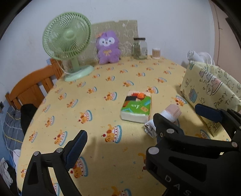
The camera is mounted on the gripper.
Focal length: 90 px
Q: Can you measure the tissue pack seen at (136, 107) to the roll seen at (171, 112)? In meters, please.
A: 0.072 m
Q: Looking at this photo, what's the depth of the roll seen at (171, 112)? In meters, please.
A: 0.164 m
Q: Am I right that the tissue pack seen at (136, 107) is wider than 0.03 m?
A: Yep
